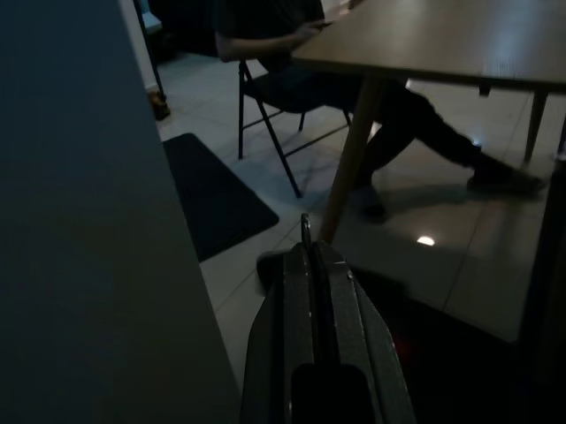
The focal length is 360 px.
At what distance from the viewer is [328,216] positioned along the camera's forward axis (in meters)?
0.879

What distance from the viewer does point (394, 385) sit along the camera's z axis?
6.6 cm

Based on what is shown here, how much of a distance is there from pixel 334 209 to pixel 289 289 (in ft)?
2.595

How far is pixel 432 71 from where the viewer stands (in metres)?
0.558

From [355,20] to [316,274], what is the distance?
898mm

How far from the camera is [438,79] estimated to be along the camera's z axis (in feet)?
1.836

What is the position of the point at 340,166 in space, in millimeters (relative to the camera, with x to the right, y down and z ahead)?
(133, -105, 816)

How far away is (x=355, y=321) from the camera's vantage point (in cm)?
7.5

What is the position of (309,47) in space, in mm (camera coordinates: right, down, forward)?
(52, -334, 712)

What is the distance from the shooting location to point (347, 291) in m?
0.082

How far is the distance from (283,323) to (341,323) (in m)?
0.012

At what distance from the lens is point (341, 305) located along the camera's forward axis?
3.07 inches

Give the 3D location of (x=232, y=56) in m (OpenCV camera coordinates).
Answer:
(-0.169, -0.514, 1.159)

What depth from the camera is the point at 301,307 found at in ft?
0.254

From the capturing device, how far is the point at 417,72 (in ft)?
1.875
